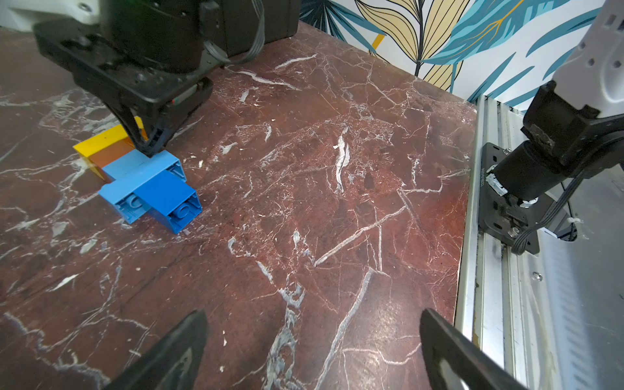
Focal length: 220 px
(1) Report the depth value at the spot at (x=298, y=369). Answer in a sentence.
Solution: The camera is separated from the spot at (x=298, y=369) by 167 millimeters.
(2) How far from the camera would you say the spot at (x=207, y=313) is? Answer in a sentence.
Solution: In camera coordinates, the spot at (x=207, y=313) has a depth of 175 millimeters.
(3) How much distance separates the camera from the spot at (x=552, y=175)? Answer in a sentence.
Solution: Measured from the camera, the spot at (x=552, y=175) is 265 millimeters away.
(4) which of the spot at (x=52, y=317) and the spot at (x=499, y=186) does the camera see from farther away
Answer in a sentence.
Solution: Of the two, the spot at (x=52, y=317) and the spot at (x=499, y=186), the farther is the spot at (x=499, y=186).
(5) Along the viewing direction, how far away is the spot at (x=131, y=256)? Answer in a sentence.
Solution: Measured from the camera, the spot at (x=131, y=256) is 187 millimeters away.
(6) Does the spot at (x=388, y=51) lie beyond 890 millimeters of the camera? True or false?
Solution: False
(7) Please compute the straight-line distance between the spot at (x=499, y=186) and the spot at (x=131, y=256). Answer in a sentence.
Solution: The 3D distance between the spot at (x=499, y=186) and the spot at (x=131, y=256) comes to 446 millimeters.
